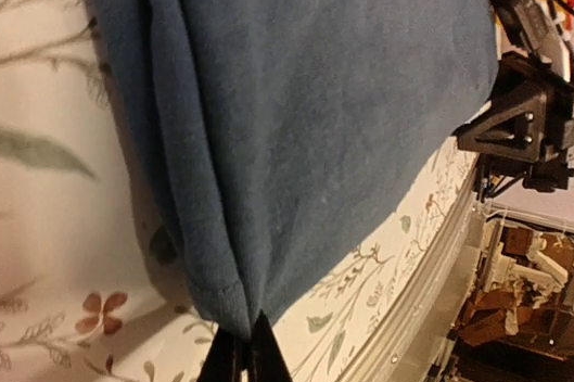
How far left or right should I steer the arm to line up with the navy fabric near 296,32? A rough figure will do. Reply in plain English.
For the navy fabric near 296,32: 15 millimetres to the right.
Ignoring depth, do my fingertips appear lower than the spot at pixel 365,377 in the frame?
No.
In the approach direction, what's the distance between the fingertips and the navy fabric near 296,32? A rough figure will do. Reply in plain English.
The navy fabric near 296,32: 45 millimetres.
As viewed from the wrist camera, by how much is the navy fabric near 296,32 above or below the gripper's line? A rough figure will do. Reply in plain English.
A correction of 71 millimetres up.
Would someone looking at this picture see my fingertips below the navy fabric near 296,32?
Yes.
